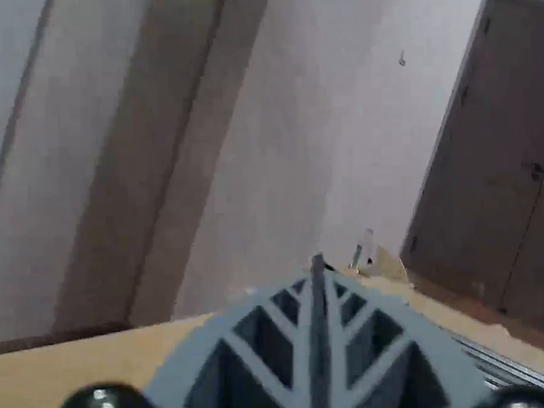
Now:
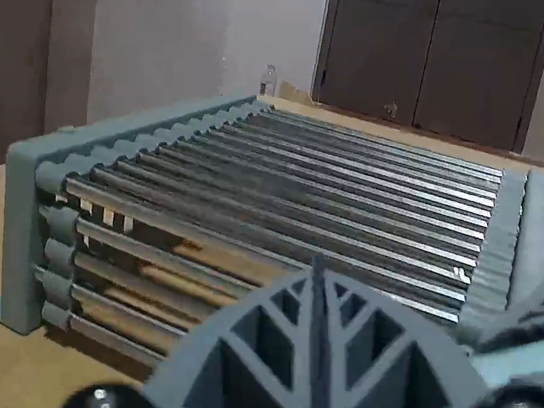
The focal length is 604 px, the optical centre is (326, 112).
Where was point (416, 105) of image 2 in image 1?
[504, 287]
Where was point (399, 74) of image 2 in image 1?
[491, 253]
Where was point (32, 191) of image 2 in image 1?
hidden
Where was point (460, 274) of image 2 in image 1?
out of view
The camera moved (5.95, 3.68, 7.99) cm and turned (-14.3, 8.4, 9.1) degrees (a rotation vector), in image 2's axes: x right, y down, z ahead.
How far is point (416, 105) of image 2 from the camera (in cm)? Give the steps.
Match in image 1: (504, 287)
Lens distortion: small
Corrected for the turn = (504, 287) rotated by (14.3, -8.4, -9.1) degrees = (419, 108)
Parallax in x = 419 - 416 = 3 px, too small to triangulate
Depth by eye ≈ 421.1 cm
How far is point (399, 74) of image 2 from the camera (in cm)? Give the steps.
Match in image 1: (491, 253)
Lens distortion: small
Corrected for the turn = (491, 253) rotated by (14.3, -8.4, -9.1) degrees = (404, 79)
Parallax in x = 404 - 399 = 5 px, too small to triangulate
Depth by eye ≈ 421.8 cm
